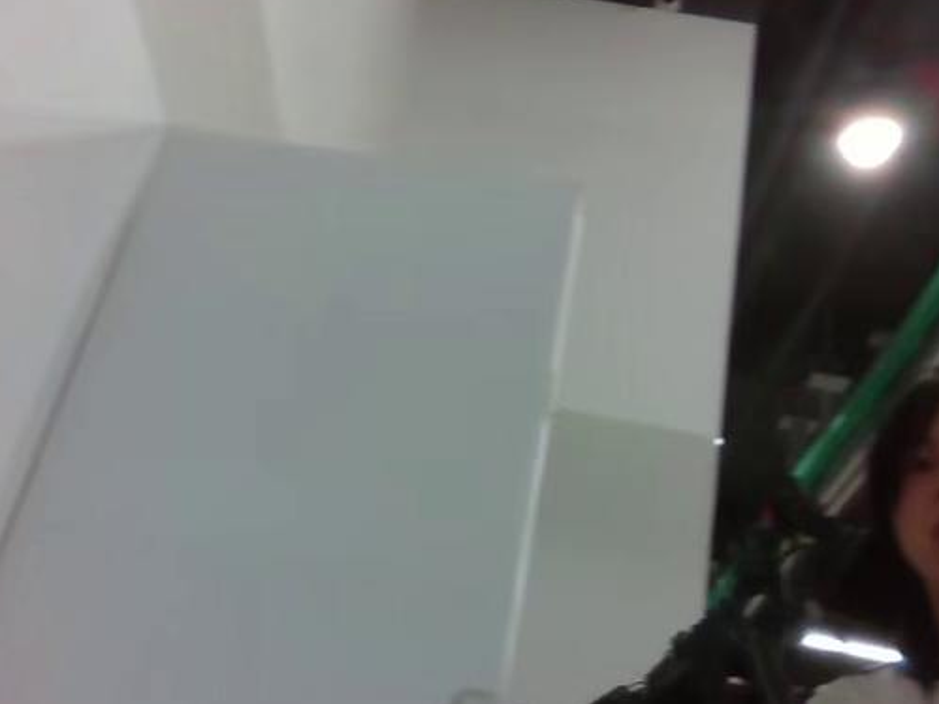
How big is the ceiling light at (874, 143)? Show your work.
Real size ≈ 15.5 cm
Opposite edges: (851, 120), (889, 158)
Size in pixels = √((889 − 851)² + (158 − 120)²) = 54 px
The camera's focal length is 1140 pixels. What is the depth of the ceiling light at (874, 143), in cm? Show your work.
Distance = focal length × real size ÷ size in pixels = 1140 × 15.5 ÷ 54 = 327.2 cm
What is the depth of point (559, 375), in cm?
209.1
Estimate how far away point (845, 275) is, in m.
4.157
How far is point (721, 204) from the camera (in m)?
2.281
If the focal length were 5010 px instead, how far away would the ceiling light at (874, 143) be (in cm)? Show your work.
Distance = focal length × real size ÷ size in pixels = 5010 × 15.5 ÷ 54 = 1438.1 cm
